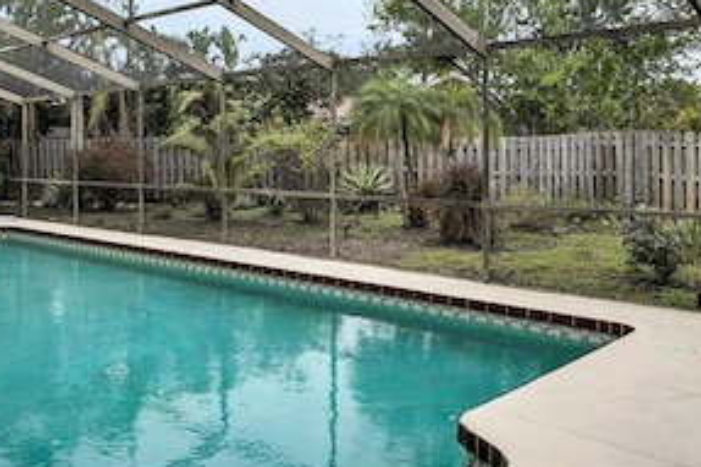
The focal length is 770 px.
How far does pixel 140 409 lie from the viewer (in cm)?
507

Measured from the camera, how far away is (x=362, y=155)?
1158 centimetres

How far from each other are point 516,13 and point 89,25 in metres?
7.98

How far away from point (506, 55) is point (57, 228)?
8.20 meters

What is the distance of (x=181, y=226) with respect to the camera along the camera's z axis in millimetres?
13095

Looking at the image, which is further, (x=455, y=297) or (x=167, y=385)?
(x=455, y=297)

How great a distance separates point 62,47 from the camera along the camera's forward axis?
1106 cm

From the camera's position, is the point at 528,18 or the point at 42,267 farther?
the point at 528,18

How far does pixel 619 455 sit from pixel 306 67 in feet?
21.8

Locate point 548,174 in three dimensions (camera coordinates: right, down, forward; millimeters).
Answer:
(2652, -808, 10261)

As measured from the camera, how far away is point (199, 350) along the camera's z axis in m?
6.50

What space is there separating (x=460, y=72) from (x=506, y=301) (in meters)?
8.19

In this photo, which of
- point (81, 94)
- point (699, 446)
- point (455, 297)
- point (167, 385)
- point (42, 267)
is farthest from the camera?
point (81, 94)

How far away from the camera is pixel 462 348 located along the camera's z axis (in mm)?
6306

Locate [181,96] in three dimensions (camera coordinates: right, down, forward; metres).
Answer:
(-3.05, -2.50, 13.80)

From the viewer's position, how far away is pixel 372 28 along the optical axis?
16.2m

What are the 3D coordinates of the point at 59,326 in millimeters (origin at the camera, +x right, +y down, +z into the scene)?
(-2711, 841, 7345)

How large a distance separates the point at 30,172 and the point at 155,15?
7621 mm

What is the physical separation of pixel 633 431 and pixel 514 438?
600mm

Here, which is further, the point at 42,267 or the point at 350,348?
the point at 42,267

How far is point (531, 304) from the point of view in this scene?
22.0ft

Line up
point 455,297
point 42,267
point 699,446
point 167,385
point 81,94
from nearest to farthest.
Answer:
1. point 699,446
2. point 167,385
3. point 455,297
4. point 42,267
5. point 81,94

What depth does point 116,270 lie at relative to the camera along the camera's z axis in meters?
10.3
